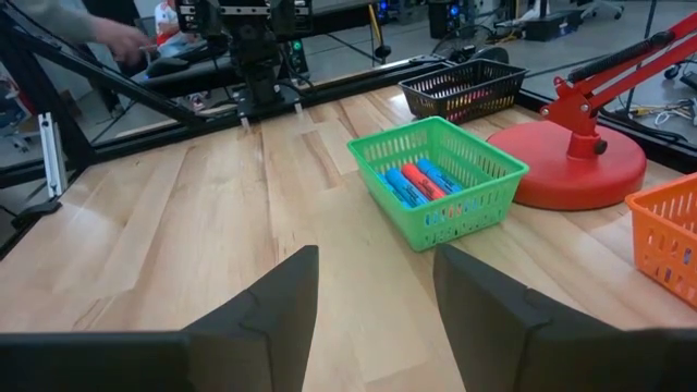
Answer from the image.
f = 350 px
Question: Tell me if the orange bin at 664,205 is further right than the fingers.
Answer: Yes.

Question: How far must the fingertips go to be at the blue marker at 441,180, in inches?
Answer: 10.6 inches.

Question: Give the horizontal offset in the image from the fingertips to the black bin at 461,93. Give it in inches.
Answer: Right by 5.8 inches.

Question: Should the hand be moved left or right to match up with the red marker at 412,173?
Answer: Right.

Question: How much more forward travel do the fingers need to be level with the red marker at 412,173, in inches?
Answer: 10.7 inches.

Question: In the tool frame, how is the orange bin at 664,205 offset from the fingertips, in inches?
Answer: Right by 8.3 inches, down by 1.3 inches and forward by 5.1 inches.

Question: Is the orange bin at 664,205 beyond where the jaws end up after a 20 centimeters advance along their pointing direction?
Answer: No.

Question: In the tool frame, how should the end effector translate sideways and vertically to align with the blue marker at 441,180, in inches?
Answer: Right by 3.5 inches and down by 2.1 inches.

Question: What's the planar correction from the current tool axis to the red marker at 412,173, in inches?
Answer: Right by 2.4 inches and down by 2.1 inches.

